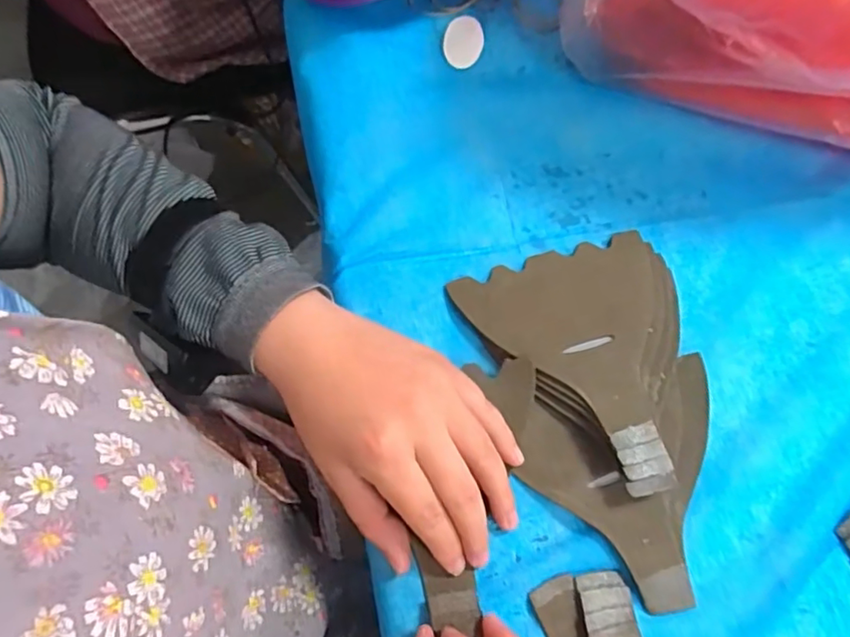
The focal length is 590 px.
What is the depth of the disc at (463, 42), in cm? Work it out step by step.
Opposite edges: (463, 14), (463, 71)
True size ≈ 4.1 cm
Size in the image = 71 - 14 = 57 px
Distance = focal length · true size / size in the image = 590 · 4.1 / 57 = 42.4 cm
